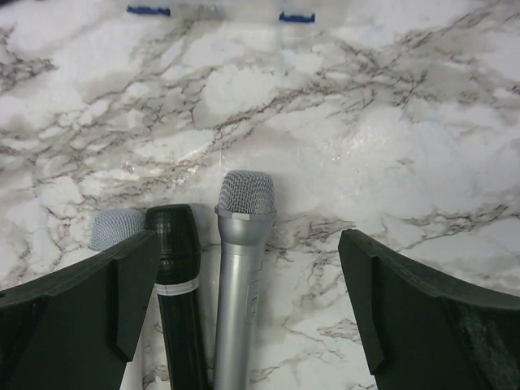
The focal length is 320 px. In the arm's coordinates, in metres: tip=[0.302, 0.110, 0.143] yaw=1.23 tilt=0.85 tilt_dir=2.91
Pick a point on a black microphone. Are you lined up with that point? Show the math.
Black microphone: at (172, 221)
Where the gripper would land, going straight down: (269, 218)
Offset right in the picture ≈ -0.076 m
Offset up in the picture ≈ -0.001 m
Picture right, in the arm's axes = (cos(yaw), sin(yaw)) = (cos(1.23), sin(1.23)) = (0.334, 0.942)
Picture up, in the arm's axes = (-sin(yaw), cos(yaw)) = (-0.942, 0.334)
Move = offset right · picture right + offset up · picture up = -0.076 · (0.334, 0.942) + (-0.001) · (-0.942, 0.334) = (-0.024, -0.072) m
Target = tip + move = (0.302, 0.110) + (-0.024, -0.072) = (0.278, 0.038) m
Length of the move = √((-0.024)² + (-0.072)²) = 0.076 m
Lined up (within 0.02 m)? 0.076 ≥ 0.02, so no
